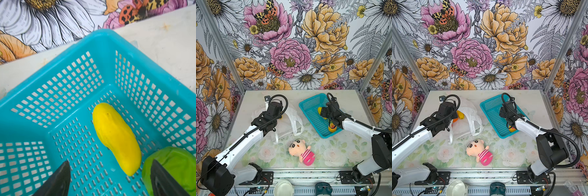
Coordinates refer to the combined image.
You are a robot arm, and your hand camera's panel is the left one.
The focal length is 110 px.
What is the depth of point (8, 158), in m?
0.17
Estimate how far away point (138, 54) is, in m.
0.15
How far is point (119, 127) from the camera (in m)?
0.17
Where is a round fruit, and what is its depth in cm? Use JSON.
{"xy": [179, 163], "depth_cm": 13.6}
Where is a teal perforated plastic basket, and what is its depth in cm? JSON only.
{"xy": [104, 34], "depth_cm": 18.3}
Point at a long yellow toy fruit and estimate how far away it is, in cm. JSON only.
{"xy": [116, 137], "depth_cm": 16.8}
